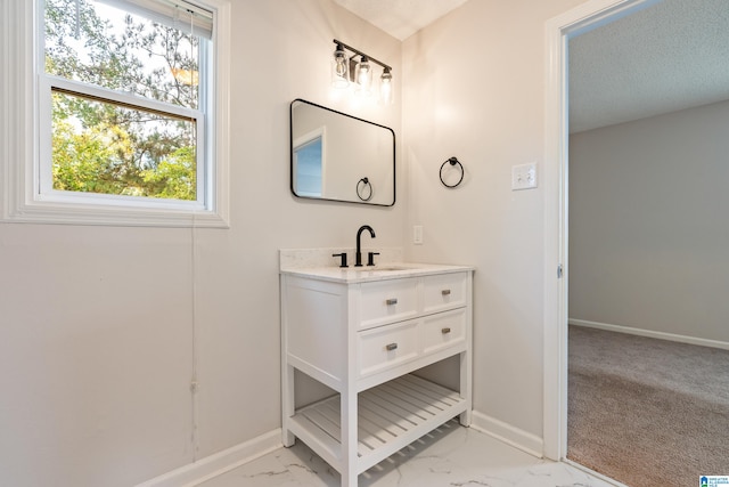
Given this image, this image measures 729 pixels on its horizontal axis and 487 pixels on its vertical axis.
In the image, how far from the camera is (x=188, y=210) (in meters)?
1.43

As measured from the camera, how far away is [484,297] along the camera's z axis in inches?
70.9

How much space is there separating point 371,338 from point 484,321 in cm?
78

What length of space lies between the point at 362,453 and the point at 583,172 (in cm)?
412

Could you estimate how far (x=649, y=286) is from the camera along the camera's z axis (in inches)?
139

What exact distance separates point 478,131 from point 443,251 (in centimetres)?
72

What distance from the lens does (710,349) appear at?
10.2ft

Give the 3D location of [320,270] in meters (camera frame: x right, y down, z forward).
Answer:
(-0.21, 0.13, 1.57)

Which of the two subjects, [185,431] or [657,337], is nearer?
[185,431]

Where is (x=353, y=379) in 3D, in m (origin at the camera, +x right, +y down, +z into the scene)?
(-0.04, 0.54, 1.28)

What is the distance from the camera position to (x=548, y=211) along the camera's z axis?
5.03 feet

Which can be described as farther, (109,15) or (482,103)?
(482,103)

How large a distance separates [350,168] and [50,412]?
167 centimetres

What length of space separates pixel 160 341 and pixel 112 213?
21.1 inches

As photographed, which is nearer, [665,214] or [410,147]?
[410,147]

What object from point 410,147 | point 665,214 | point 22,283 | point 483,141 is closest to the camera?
point 22,283

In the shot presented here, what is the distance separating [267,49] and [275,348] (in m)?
1.49

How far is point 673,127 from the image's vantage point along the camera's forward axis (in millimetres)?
3371

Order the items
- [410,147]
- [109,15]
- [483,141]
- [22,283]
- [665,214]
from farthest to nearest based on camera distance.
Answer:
[665,214]
[410,147]
[483,141]
[109,15]
[22,283]

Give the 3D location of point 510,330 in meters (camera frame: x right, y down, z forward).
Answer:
(0.77, 0.45, 1.69)

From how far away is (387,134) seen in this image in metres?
2.16

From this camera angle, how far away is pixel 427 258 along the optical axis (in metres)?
2.10

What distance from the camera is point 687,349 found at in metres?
3.11
